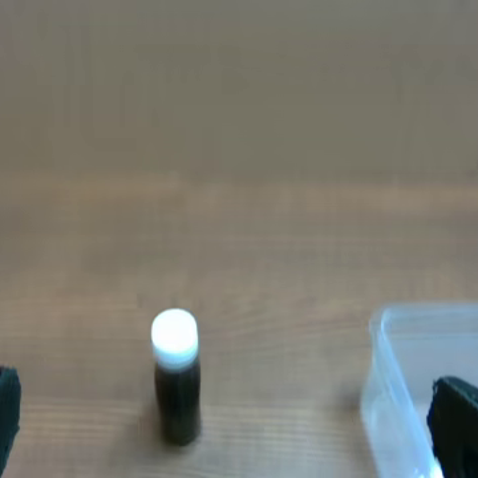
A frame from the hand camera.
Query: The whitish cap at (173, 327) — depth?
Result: I'd say 11.0 in.
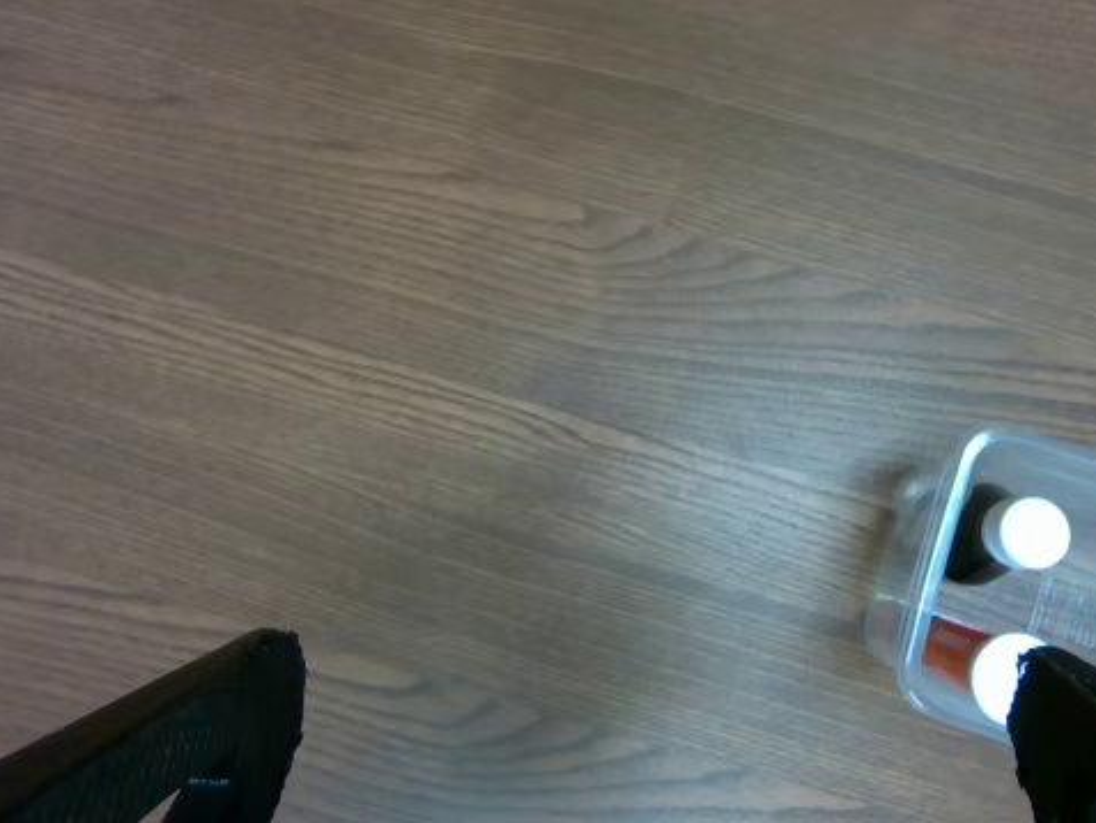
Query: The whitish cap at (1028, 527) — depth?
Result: I'd say 12.4 in.
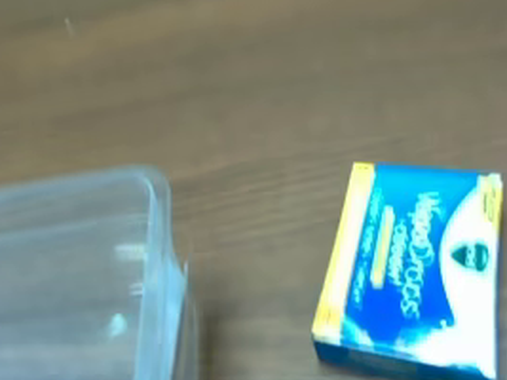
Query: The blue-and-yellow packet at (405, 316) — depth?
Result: I'd say 11.3 in.
